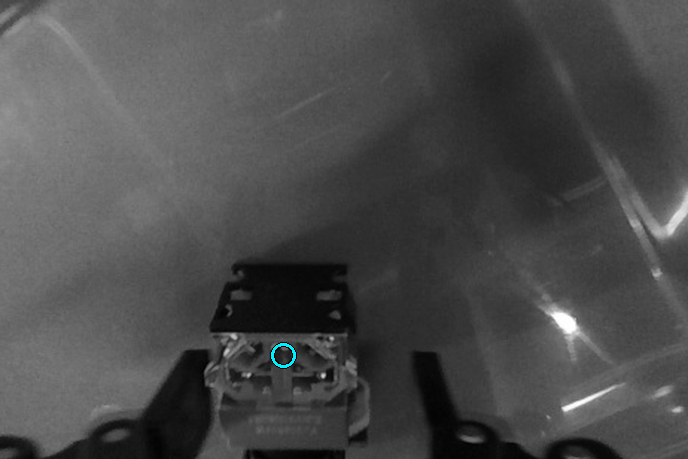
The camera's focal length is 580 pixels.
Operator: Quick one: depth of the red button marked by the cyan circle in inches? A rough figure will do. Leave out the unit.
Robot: 5
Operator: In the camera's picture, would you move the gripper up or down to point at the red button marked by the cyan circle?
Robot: up
